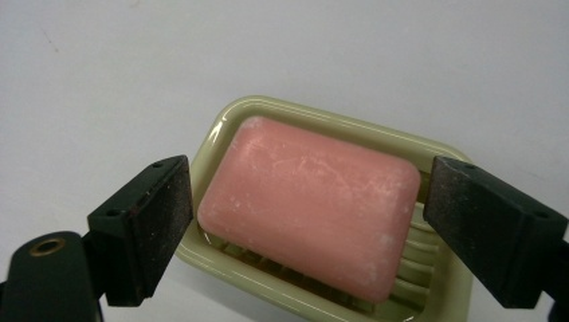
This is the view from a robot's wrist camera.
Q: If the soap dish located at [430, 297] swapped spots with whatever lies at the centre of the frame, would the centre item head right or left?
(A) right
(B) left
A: (A) right
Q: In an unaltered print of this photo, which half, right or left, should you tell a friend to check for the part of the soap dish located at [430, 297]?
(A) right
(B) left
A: (A) right
